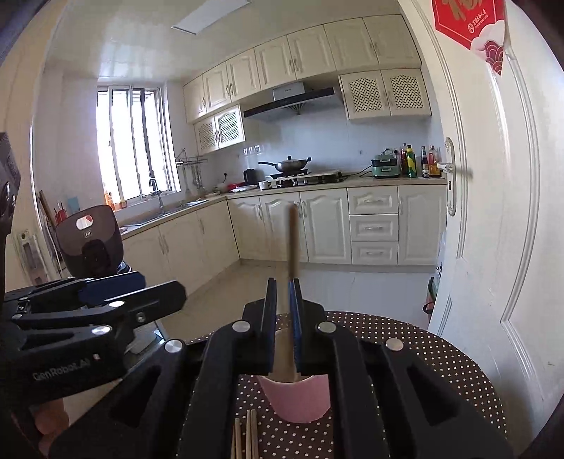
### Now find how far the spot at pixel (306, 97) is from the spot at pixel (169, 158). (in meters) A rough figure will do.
~1.6 m

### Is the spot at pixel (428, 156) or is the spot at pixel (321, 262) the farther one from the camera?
The spot at pixel (321, 262), it's more distant.

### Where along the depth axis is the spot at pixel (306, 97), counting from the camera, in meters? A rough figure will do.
The depth is 1.6 m.

